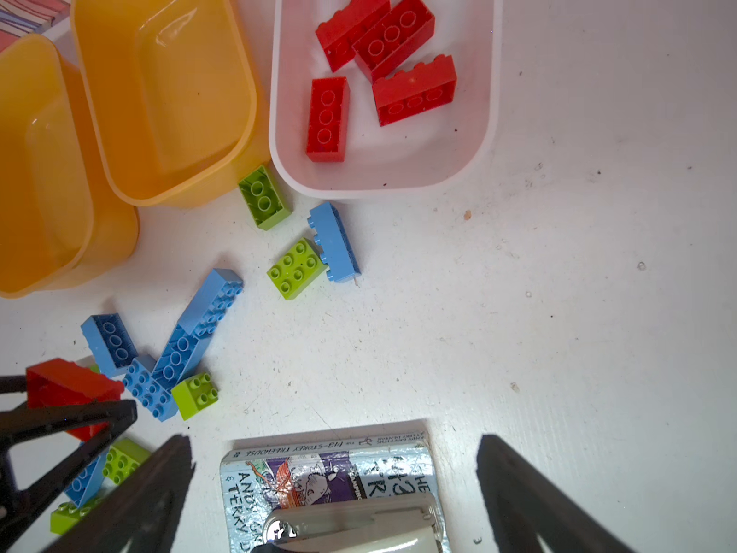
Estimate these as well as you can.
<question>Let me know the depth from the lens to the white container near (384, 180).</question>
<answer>28.5 cm</answer>
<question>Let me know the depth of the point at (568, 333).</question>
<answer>26.3 cm</answer>
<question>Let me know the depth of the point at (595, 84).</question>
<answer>26.6 cm</answer>
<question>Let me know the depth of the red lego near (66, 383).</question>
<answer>17.4 cm</answer>
